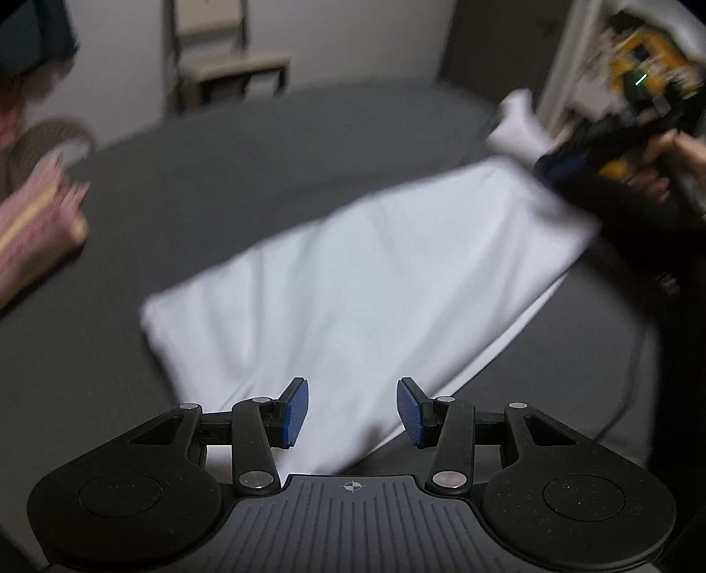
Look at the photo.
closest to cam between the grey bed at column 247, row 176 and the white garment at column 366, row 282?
white garment
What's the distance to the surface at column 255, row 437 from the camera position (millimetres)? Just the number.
78
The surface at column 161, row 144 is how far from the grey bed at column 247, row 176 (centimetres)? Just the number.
17.7
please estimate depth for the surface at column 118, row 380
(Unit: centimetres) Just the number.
18.2
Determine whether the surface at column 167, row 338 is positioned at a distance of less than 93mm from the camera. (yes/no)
no
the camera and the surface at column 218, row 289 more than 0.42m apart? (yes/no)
no
